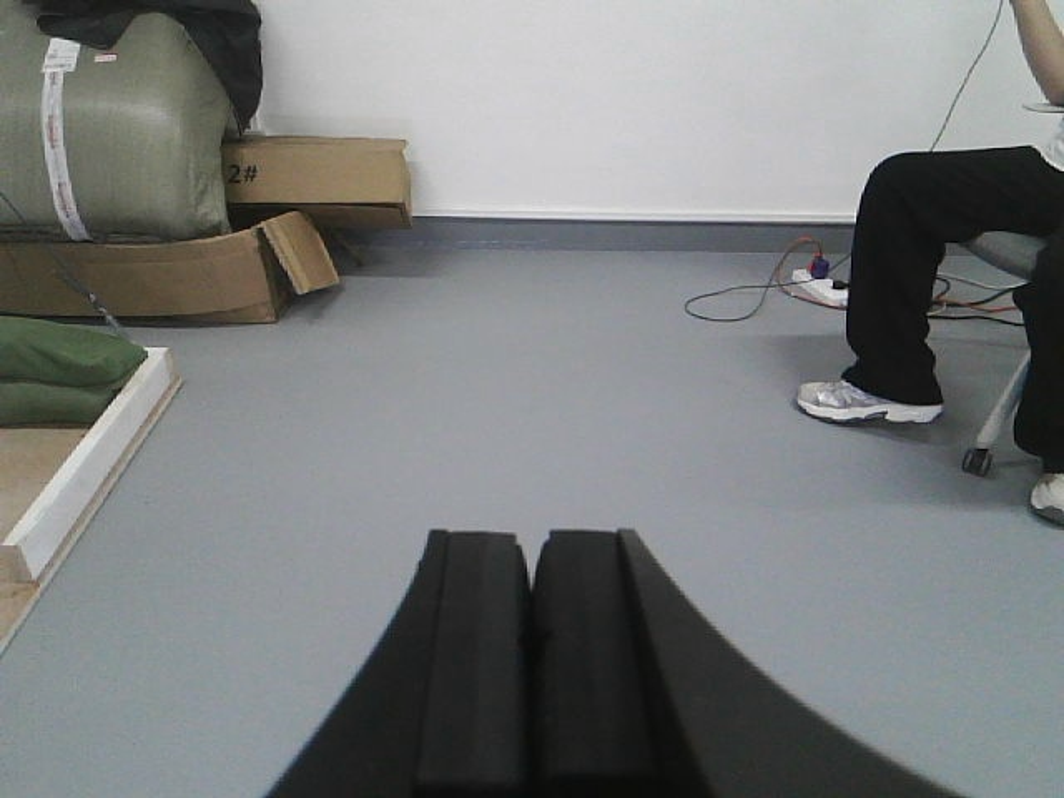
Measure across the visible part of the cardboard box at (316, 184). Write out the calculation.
True size ≈ 24.1 cm
Edge pixels: (315, 221), (318, 138)
Size in the image = √((318 - 315)² + (221 - 138)²) = 83 px
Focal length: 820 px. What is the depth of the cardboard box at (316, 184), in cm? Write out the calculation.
Distance = focal length × true size / size in the image = 820 × 24.1 / 83 = 238.1 cm
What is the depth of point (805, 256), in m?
2.70
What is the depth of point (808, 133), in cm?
253.3
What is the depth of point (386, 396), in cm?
191.4
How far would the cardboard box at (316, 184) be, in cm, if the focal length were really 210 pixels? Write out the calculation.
Distance = focal length × true size / size in the image = 210 × 24.1 / 83 = 61.0 cm
